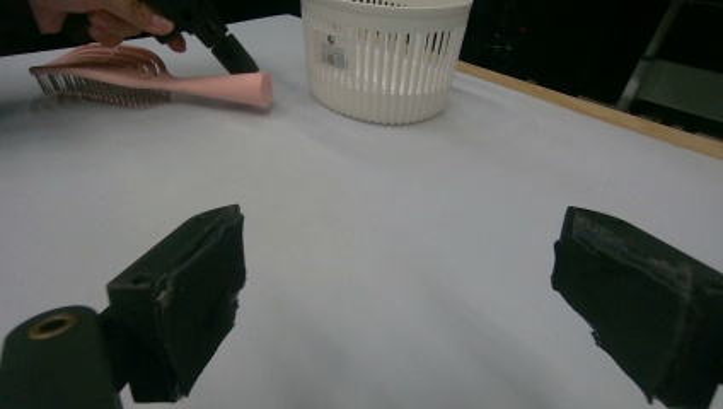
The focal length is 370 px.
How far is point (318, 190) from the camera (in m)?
0.263
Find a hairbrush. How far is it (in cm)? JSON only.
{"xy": [144, 80], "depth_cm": 34.1}
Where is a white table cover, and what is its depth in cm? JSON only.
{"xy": [427, 212], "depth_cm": 24.9}
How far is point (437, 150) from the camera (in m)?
0.312
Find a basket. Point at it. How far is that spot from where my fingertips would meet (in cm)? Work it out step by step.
Where the fingertips would meet: at (390, 225), depth ≈ 11.2 cm
Basket: at (384, 58), depth ≈ 30.2 cm
Ahead = object depth − fingertip depth = 30.2 − 11.2 = 19.0 cm
Right of the fingertips ≈ 1.0 cm
Down from the fingertips ≈ -12.5 cm
Distance = √(ahead² + right² + down²) = √(19.0² + 1.0² + (-12.5)²) = 22.8 cm
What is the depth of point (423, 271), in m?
0.209
